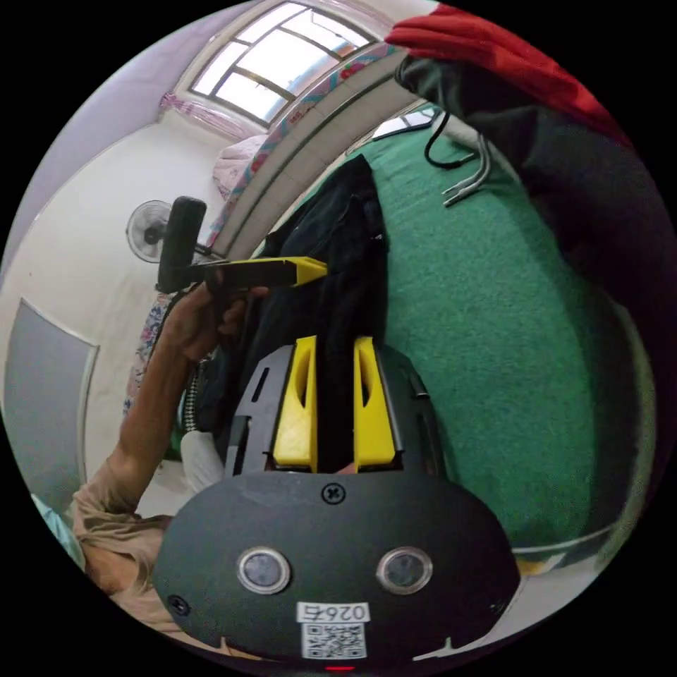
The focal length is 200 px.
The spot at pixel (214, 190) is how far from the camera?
Approx. 1.80 metres

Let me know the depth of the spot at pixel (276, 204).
Approx. 1.26 metres

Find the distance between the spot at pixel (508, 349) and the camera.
Approx. 0.10 metres

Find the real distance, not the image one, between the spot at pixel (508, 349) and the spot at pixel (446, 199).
Approx. 0.17 metres

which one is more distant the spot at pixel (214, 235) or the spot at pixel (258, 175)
The spot at pixel (214, 235)

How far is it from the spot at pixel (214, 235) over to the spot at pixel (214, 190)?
Approx. 1.15 metres

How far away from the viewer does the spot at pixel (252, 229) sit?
Approx. 1.45 metres

